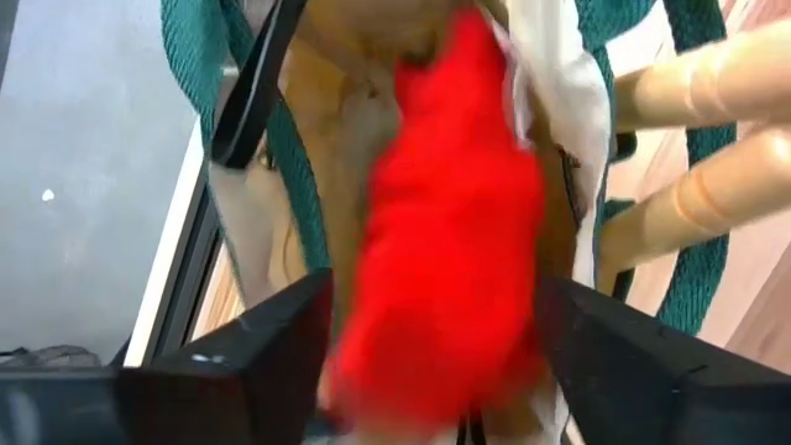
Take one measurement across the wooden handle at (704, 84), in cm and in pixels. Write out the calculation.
Actual span ≈ 1.6 cm
Edge pixels: (700, 49), (709, 125)
Apparent span = √((709 − 700)² + (125 − 49)²) = 77 px
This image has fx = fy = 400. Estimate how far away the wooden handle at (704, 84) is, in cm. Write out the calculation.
Distance = focal length × actual span / apparent span = 400 × 1.6 / 77 = 8.3 cm
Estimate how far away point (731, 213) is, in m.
0.088
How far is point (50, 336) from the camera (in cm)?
135.9
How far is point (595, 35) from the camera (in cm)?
9.2
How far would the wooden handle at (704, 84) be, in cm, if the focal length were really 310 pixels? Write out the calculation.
Distance = focal length × actual span / apparent span = 310 × 1.6 / 77 = 6.4 cm
